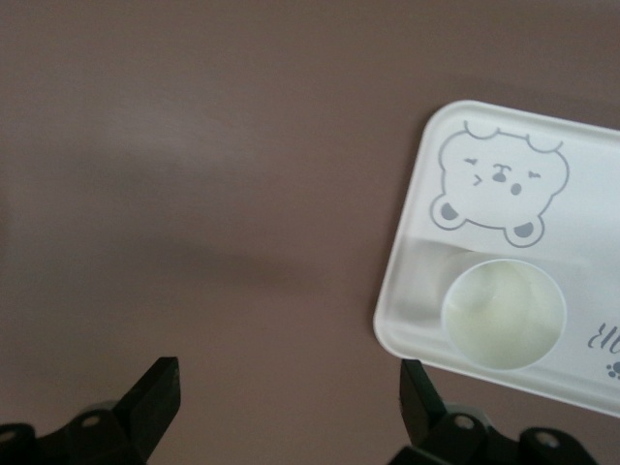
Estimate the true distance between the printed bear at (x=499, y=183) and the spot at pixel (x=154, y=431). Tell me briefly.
29.6cm

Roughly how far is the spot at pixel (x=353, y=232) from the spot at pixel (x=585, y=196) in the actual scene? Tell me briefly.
Around 18.9cm, point to point.

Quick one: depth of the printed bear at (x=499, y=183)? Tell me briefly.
30.7cm.

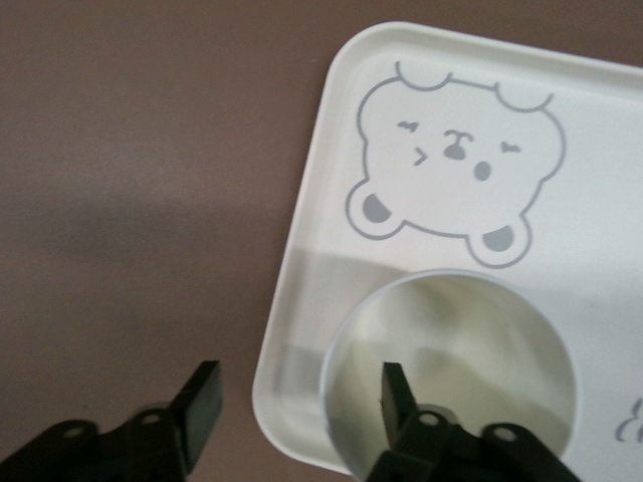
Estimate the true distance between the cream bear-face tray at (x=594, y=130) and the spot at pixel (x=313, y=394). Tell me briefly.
19.2cm

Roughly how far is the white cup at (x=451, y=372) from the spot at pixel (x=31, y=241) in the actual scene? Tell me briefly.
Around 24.0cm, point to point.

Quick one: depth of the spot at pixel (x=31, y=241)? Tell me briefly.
22.0cm.

